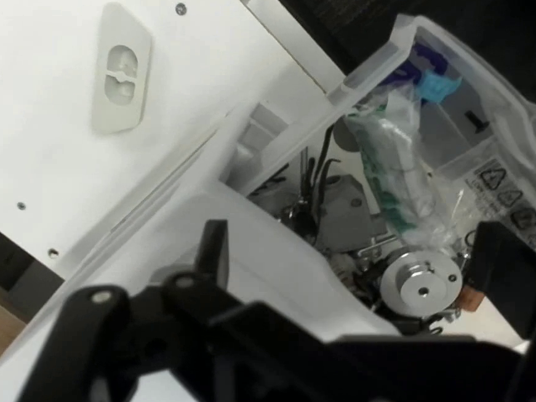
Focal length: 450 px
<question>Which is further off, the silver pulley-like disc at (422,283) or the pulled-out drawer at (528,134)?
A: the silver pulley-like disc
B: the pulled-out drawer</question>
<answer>A</answer>
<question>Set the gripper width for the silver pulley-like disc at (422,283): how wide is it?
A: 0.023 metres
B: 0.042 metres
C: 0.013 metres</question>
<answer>B</answer>
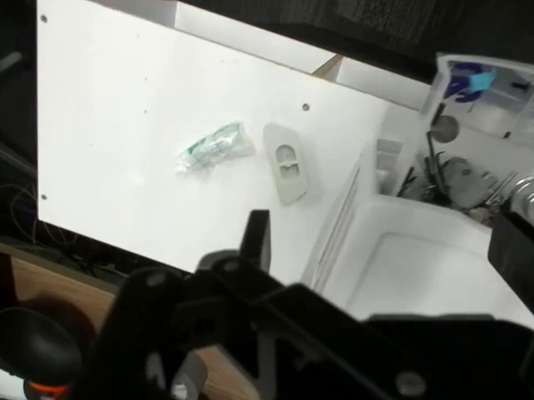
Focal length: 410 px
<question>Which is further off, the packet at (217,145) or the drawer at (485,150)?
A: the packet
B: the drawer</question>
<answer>A</answer>
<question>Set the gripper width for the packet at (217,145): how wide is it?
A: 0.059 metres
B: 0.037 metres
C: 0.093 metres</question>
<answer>B</answer>
